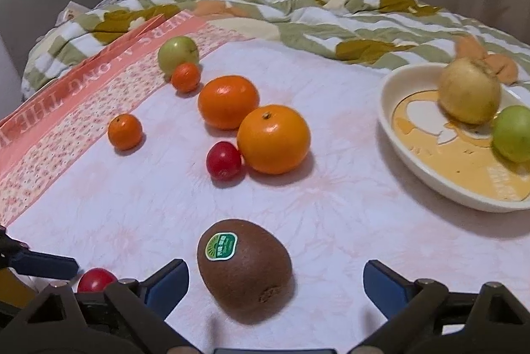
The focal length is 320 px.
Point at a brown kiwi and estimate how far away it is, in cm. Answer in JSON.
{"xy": [245, 275], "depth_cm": 16.6}
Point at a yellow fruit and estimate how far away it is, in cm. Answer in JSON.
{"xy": [470, 89], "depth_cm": 24.3}
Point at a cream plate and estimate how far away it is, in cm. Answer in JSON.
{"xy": [433, 178], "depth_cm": 20.5}
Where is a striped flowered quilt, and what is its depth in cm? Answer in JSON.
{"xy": [311, 14], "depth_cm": 86.4}
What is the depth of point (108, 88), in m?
0.39
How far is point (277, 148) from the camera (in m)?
0.23
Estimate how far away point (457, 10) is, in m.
1.03
